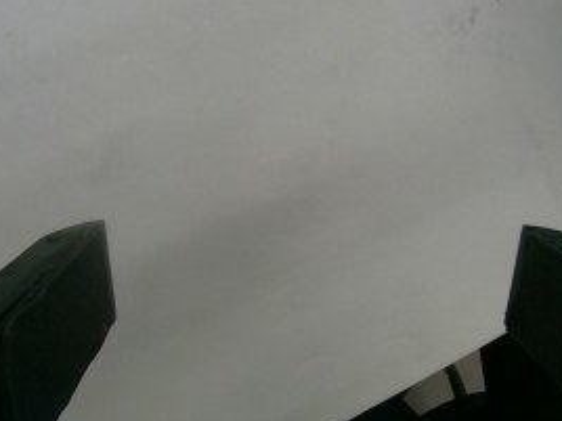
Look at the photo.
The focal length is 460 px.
Which sits further from the lens, the point at column 558, row 208 or the point at column 3, row 42?
=> the point at column 558, row 208
Which sits further from the lens, the point at column 124, row 7 or the point at column 34, row 306?
=> the point at column 124, row 7
For this image, determine the depth of the point at column 349, row 248. Answer in mm.
=> about 168 mm
How far away does the point at column 223, row 116 sit from the point where this was shot, in mm?
=> about 158 mm
